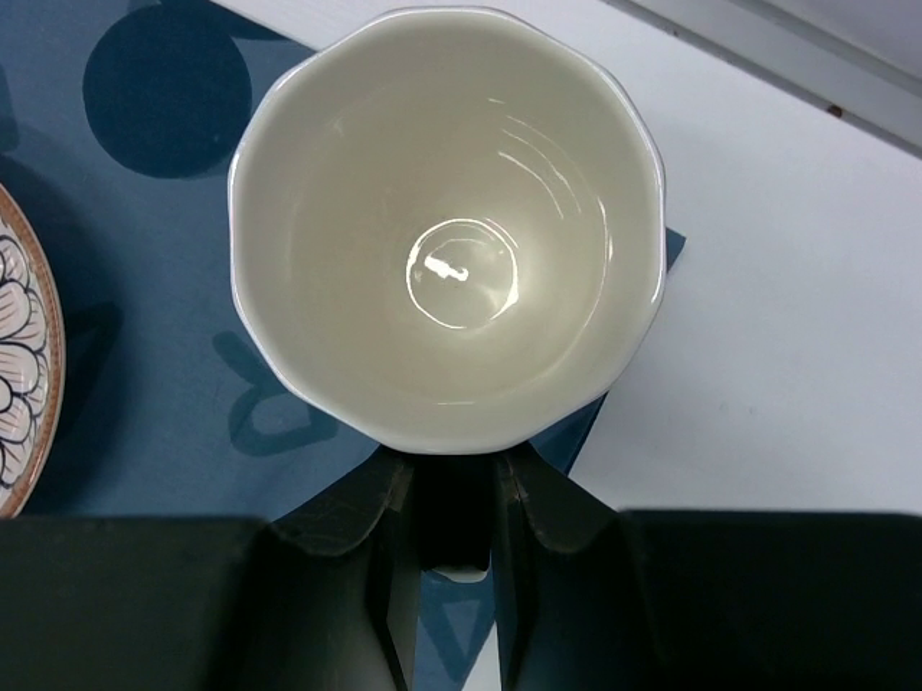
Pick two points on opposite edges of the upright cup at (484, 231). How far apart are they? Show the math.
True size ≈ 8.1 cm
Opposite edges: (231, 231), (663, 231)
Size in the image = 663 - 231 = 432 px
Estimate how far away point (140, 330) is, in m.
0.237
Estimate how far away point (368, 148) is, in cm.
11.6
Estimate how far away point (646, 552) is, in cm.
3.2
